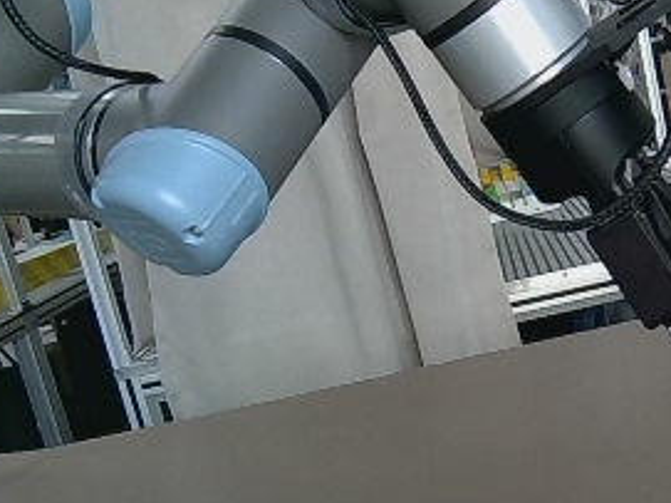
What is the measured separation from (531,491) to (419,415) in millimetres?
299

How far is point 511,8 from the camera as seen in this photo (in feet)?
1.616

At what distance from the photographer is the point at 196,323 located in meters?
2.019

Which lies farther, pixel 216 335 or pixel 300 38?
pixel 216 335

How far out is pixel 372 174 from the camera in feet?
6.271

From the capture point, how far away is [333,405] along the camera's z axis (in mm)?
1289

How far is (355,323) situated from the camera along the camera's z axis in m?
1.963

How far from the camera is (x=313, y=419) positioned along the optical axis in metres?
1.250

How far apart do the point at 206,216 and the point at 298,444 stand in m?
0.678

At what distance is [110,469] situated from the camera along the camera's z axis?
126.0 centimetres

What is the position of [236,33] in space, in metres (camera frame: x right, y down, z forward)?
(-0.044, -0.100, 0.556)

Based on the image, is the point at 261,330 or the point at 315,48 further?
the point at 261,330

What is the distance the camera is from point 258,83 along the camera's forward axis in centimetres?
54.7

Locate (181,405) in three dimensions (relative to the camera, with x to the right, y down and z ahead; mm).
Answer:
(-264, 269, 2049)

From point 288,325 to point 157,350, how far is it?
24.3 cm

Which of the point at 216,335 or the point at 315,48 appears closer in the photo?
the point at 315,48

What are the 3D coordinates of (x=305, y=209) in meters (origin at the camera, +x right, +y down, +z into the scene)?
(-0.047, -0.069, 1.951)

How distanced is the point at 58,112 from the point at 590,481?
0.477 m

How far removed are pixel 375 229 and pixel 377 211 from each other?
3.0 centimetres

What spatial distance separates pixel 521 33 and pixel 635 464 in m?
0.476

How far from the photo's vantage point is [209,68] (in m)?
0.552
